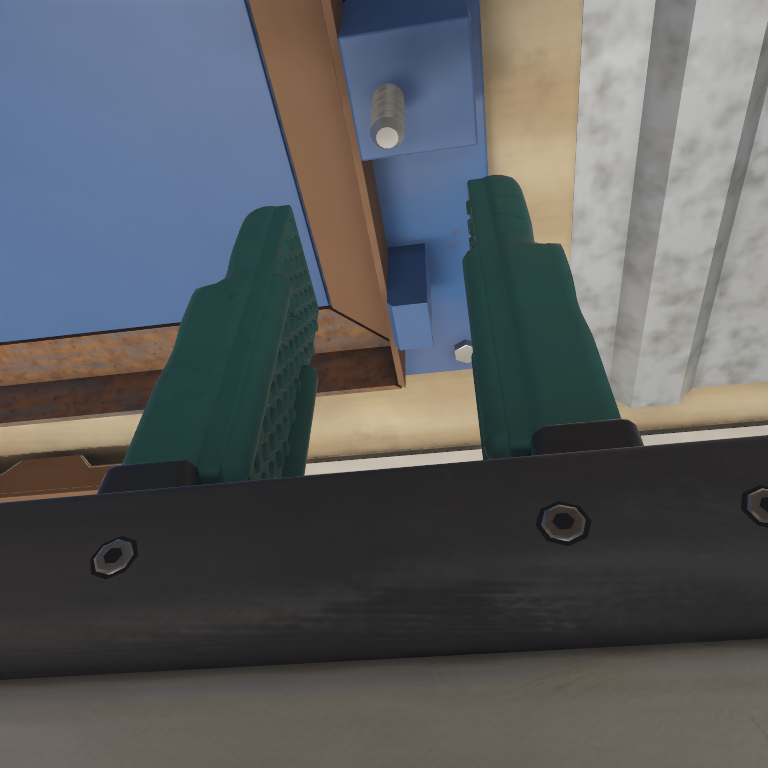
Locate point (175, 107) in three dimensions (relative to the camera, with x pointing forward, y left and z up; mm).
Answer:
(247, 76, 100)

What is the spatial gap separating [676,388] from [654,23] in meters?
0.181

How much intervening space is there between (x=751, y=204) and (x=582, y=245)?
0.069 meters

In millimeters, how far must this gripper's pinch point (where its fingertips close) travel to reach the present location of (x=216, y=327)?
53

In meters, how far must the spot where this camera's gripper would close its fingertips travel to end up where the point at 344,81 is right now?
0.090

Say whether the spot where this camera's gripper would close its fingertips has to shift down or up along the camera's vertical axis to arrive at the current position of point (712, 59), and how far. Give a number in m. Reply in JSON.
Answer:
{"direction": "up", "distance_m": 0.081}

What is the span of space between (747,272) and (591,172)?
9.5cm

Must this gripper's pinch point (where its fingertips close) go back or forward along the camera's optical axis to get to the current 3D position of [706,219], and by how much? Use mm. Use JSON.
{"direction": "forward", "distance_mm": 127}

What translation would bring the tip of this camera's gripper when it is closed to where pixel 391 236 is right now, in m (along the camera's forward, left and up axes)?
(0.138, -0.002, 0.033)

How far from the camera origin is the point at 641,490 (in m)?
0.063

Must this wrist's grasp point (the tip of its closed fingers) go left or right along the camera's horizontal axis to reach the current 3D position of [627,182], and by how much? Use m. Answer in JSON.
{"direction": "right", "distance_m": 0.098}

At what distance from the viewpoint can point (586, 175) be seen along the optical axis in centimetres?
27.5

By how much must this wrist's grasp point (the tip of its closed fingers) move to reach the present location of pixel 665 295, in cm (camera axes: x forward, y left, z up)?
(15.6, -12.6, 1.0)

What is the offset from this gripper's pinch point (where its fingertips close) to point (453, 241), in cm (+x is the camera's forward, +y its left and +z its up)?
(14.0, -2.9, 3.1)

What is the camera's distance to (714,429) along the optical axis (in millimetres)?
385

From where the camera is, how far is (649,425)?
1.274 ft

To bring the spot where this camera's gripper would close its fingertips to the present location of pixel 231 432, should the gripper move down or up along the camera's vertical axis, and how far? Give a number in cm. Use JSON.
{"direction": "down", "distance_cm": 3.6}

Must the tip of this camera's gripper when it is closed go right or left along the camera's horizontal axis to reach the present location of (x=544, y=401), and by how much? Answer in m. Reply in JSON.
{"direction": "right", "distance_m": 0.020}

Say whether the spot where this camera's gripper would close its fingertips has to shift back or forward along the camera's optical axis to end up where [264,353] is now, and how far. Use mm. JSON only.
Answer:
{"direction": "back", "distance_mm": 44}

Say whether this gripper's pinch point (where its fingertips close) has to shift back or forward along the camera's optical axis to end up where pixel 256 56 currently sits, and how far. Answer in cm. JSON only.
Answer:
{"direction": "forward", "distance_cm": 8.3}
